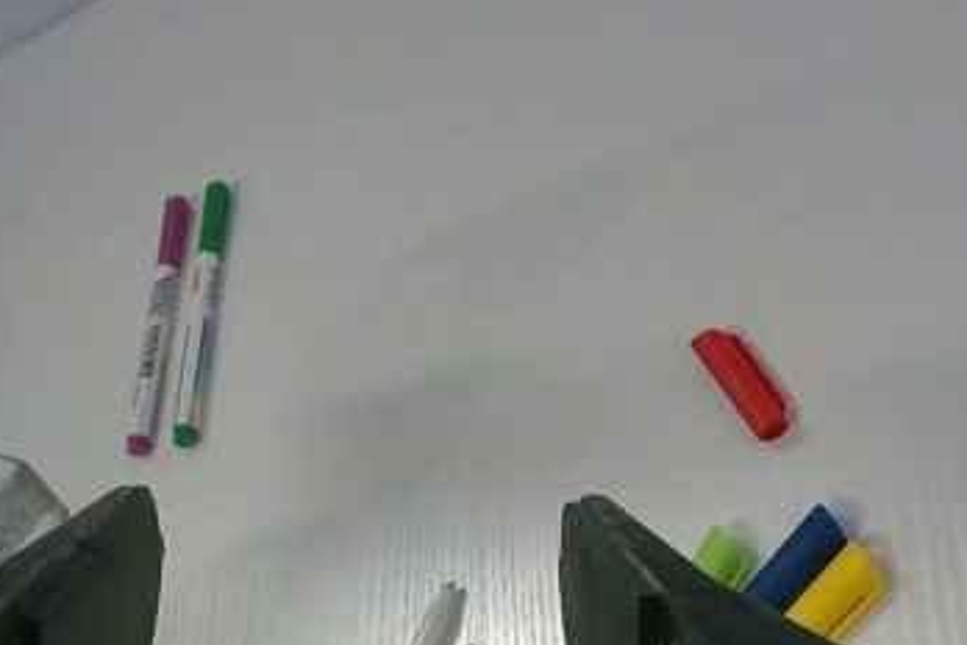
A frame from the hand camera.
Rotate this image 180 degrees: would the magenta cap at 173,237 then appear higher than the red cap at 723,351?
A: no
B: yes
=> A: no
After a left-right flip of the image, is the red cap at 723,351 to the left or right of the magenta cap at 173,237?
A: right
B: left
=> B: left
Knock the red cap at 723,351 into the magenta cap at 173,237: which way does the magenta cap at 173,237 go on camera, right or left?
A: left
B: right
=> A: left
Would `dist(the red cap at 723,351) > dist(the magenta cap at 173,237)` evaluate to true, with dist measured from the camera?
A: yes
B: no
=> B: no
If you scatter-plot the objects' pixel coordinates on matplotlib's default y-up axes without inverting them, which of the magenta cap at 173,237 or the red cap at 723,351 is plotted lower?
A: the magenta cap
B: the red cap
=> A: the magenta cap
